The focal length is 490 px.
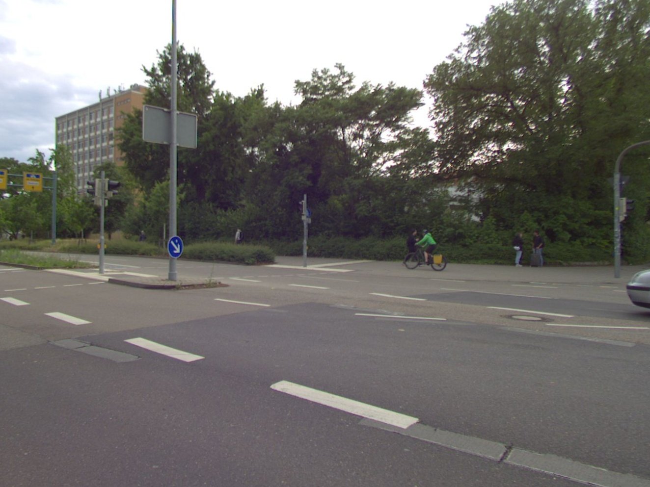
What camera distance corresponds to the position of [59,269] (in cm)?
1774

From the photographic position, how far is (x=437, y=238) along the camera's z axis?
73.0 feet

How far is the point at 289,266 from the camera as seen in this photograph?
2577 cm

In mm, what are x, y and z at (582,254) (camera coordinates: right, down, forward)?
(13366, 532, 27555)

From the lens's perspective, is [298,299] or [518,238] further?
[518,238]

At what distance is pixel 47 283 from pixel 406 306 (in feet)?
33.2

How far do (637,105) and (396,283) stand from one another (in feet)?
51.4

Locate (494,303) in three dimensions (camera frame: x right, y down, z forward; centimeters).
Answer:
(364, 125, 1121)

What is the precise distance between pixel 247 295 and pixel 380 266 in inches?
597

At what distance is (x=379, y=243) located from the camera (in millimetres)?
28504

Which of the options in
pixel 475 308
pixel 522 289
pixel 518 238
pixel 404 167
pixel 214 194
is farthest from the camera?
pixel 214 194

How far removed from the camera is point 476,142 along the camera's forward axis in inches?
1286

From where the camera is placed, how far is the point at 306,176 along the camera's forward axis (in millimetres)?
30712

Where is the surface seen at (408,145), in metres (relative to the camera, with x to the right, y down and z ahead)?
(6.24, -7.23, 37.90)

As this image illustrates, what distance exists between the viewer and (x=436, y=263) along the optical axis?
87.0ft

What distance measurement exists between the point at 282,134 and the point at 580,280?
703 inches

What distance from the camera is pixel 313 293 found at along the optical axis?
1233cm

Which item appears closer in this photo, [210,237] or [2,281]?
[2,281]

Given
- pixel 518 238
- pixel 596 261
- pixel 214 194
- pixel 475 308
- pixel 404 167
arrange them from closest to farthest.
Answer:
pixel 475 308, pixel 518 238, pixel 596 261, pixel 404 167, pixel 214 194

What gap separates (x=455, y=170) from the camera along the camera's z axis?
105 feet

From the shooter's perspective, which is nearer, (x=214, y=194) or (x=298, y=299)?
(x=298, y=299)

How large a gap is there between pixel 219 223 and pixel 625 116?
88.1ft

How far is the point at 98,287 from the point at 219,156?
2993 centimetres
